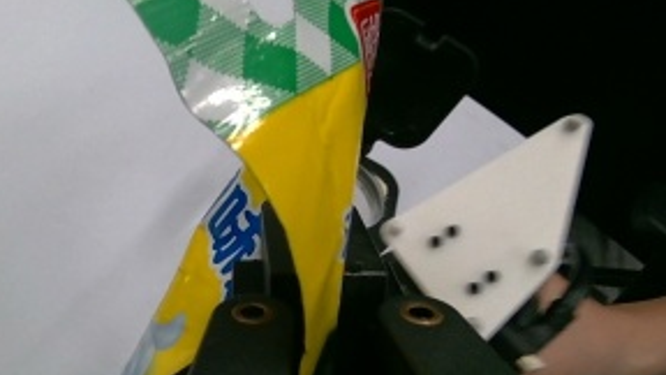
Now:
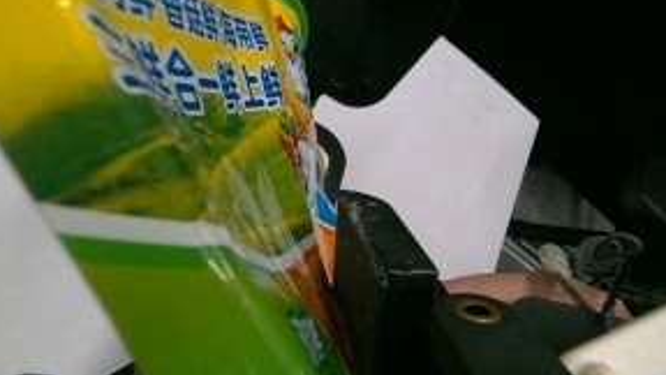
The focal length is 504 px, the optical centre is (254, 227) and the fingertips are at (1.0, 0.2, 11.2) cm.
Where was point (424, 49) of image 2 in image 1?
[453, 105]
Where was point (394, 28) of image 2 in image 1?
[431, 90]
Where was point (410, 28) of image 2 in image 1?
[443, 90]
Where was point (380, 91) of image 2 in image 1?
[421, 136]
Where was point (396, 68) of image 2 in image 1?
[433, 119]
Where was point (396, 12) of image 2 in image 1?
[433, 79]
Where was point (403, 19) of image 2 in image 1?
[437, 83]
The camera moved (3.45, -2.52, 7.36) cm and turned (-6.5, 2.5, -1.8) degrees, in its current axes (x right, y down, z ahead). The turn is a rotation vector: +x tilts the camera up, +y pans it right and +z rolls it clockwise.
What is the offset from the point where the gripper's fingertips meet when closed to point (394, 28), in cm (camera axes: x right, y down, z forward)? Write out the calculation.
In image 1: (431, 90)
Lens distortion: small
Corrected for the turn = (431, 90) rotated by (6.5, -2.5, 1.8) degrees = (418, 34)
Disparity in x = 418 - 394 = 24 px
Pixels from centre = 418 - 254 = 164 px
Depth = (focal length * move right - pixels from centre * move ahead) / disparity = (504 * 3.45 - 164 * 7.36) / 24 = (1738.8 - 1207.04) / 24 = 531.76 / 24 = 22.2 cm
Right of the camera = (x - centre x) * depth / focal length = (394 - 254) * 22.2 / 504 = 6.2 cm
Down from the camera = (y - centre y) * depth / focal length = (28 - 227) * 22.2 / 504 = -8.8 cm
From the fingertips = (right, down, depth) - fingertips = (6.2, -8.8, 22.2) - (1.0, 0.2, 11.2) = (5.2, -9.0, 11.0) cm
Between the fingers? no
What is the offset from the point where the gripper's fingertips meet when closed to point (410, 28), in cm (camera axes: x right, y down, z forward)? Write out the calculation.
In image 1: (443, 90)
Lens distortion: small
Corrected for the turn = (443, 90) rotated by (6.5, -2.5, 1.8) degrees = (430, 35)
Disparity in x = 430 - 410 = 20 px
Pixels from centre = 430 - 254 = 176 px
Depth = (focal length * move right - pixels from centre * move ahead) / disparity = (504 * 3.45 - 176 * 7.36) / 20 = (1738.8 - 1295.36) / 20 = 443.44 / 20 = 22.2 cm
Right of the camera = (x - centre x) * depth / focal length = (410 - 254) * 22.2 / 504 = 6.9 cm
Down from the camera = (y - centre y) * depth / focal length = (28 - 227) * 22.2 / 504 = -8.8 cm
From the fingertips = (right, down, depth) - fingertips = (6.9, -8.8, 22.2) - (1.0, 0.2, 11.2) = (5.9, -9.0, 11.0) cm
Between the fingers? no
